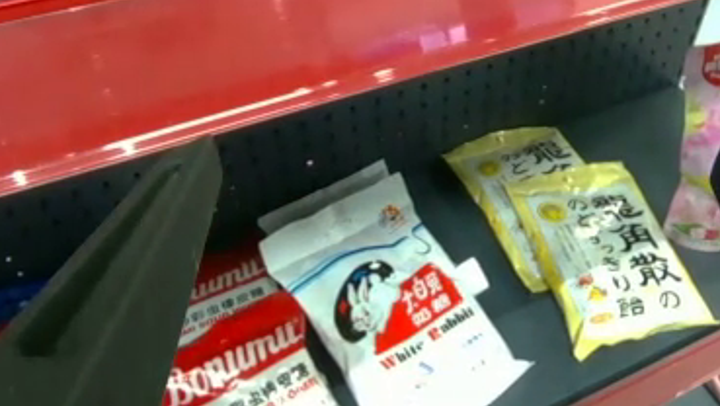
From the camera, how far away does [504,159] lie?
2.164ft

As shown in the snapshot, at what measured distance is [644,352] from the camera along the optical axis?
0.523 meters

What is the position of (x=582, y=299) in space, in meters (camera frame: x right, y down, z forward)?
(0.192, 0.084, 0.535)

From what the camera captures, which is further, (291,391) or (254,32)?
(291,391)

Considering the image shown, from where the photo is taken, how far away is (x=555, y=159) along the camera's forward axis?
65.4cm

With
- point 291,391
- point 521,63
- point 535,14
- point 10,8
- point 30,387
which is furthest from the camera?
point 521,63

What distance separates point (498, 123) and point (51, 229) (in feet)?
1.452

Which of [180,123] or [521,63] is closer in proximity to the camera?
[180,123]

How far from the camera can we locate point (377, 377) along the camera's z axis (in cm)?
49.8

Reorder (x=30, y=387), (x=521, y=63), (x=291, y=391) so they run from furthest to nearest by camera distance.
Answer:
(x=521, y=63)
(x=291, y=391)
(x=30, y=387)

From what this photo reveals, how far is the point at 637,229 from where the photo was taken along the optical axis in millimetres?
579

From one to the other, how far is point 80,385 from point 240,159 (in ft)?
1.709

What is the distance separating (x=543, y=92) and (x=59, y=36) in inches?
23.63

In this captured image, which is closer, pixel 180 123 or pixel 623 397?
pixel 180 123

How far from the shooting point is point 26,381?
7.9 cm

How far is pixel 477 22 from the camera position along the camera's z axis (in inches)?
6.90

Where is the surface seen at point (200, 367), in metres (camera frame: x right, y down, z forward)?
(-0.122, 0.127, 0.505)

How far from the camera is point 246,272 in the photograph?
57.4 centimetres

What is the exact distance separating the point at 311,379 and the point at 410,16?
1.211 feet

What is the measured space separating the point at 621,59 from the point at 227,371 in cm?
52.6

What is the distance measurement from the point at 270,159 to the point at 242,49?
1.472 ft

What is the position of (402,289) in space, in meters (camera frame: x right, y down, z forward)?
(0.037, 0.072, 0.531)

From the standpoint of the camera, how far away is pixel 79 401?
0.260 feet
